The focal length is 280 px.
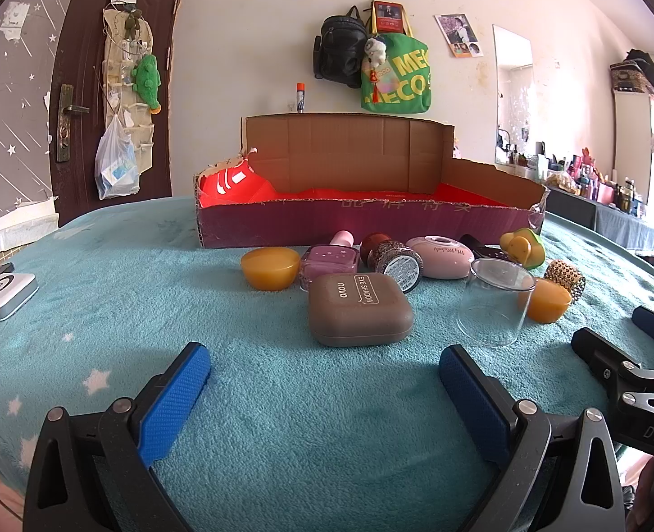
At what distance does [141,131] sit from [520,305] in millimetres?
1303

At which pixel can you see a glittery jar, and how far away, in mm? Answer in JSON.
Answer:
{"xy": [396, 263], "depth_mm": 160}

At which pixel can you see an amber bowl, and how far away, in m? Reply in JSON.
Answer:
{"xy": [270, 268], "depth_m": 0.159}

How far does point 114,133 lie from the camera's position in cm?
69.4

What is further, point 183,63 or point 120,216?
point 183,63

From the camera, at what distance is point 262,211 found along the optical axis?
20.9cm

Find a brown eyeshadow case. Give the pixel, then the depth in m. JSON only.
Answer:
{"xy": [358, 310], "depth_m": 0.119}

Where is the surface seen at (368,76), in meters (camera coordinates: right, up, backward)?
(0.175, 0.791, -0.958)

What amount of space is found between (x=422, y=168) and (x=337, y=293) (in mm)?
418

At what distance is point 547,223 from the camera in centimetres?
37.9

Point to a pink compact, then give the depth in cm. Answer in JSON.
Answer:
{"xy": [441, 257], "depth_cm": 17.2}

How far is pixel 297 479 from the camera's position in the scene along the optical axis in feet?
0.206

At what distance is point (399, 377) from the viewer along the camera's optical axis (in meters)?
0.103

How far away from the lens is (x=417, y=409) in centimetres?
8.7

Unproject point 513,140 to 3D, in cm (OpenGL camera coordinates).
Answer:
(106.3, 71.3, -119.9)

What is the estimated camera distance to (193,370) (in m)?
0.089

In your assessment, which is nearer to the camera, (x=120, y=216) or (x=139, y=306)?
(x=139, y=306)

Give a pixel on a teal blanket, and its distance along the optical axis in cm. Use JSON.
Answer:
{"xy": [281, 413], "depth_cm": 8.6}

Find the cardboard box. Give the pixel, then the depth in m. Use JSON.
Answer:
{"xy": [362, 223], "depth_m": 0.226}

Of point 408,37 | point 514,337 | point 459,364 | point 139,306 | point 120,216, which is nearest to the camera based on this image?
point 459,364

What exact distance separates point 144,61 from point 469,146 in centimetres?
158.8

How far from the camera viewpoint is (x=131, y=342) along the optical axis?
110mm

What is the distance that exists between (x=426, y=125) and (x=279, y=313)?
444mm
